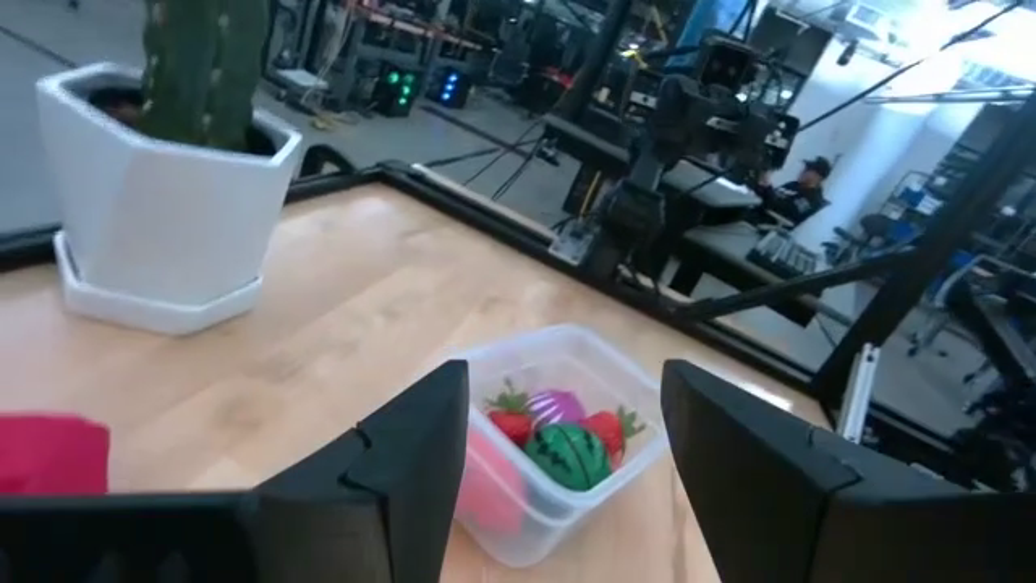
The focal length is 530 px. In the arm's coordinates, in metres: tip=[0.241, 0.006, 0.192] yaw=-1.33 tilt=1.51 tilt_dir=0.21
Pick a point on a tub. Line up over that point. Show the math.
Tub: pixel (559, 425)
Going straight down, the gripper lands: below the picture
Error right in the picture ≈ 0.075 m
Error up in the picture ≈ 0.195 m
Picture right, in the arm's axes = (cos(yaw), sin(yaw)) = (cos(-1.33), sin(-1.33)) = (0.238, -0.971)
Picture up, in the arm's axes = (-sin(yaw), cos(yaw)) = (0.971, 0.238)
Move = error right × picture right + error up × picture up = 0.075 × (0.238, -0.971) + 0.195 × (0.971, 0.238) = (0.207, -0.026) m
Target = tip + move = (0.241, 0.006) + (0.207, -0.026) = (0.448, -0.020) m
Length of the move = √(0.207² + (-0.026)²) = 0.209 m
Lined up to begin with (within 0.02 m)? 0.209 ≥ 0.02, so no
